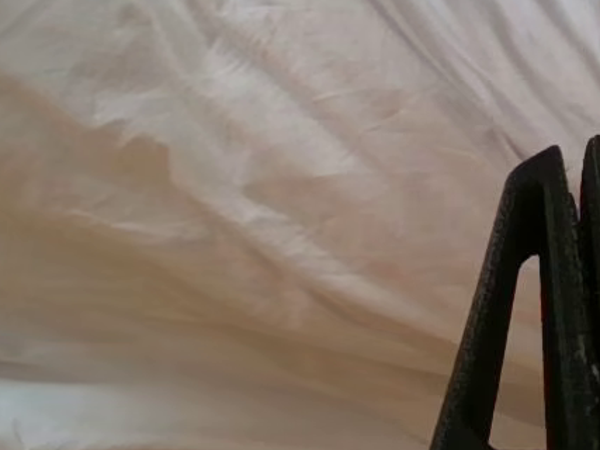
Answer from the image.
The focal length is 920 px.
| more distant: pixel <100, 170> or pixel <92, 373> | Pixel <92, 373> |
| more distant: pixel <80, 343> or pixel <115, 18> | Pixel <80, 343> |
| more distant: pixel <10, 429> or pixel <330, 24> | Pixel <10, 429> |
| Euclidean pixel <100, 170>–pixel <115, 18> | 2.8 inches |
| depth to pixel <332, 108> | 15.9 inches |
